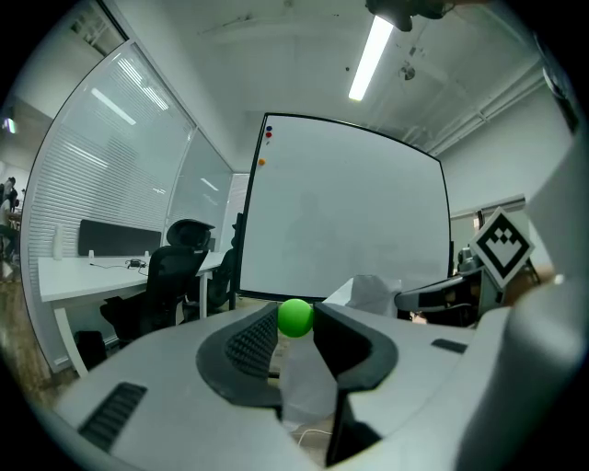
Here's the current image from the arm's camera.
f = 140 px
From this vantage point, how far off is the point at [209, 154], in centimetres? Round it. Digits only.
178
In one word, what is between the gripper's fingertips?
Ball
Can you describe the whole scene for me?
This is an office with a large blank whiteboard, a white desk and black chairs beside a glass partition. In the foreground, a black two-fingered gripper has a bright green ball between its tips. A black-and-white square marker is visible on the right.
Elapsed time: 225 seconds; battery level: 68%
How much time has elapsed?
225 seconds
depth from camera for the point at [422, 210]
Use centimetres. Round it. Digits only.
60
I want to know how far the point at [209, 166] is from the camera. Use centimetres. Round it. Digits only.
186
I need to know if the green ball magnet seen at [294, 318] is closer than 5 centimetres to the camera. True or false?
false
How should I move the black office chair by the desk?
Push it gently by the backrest
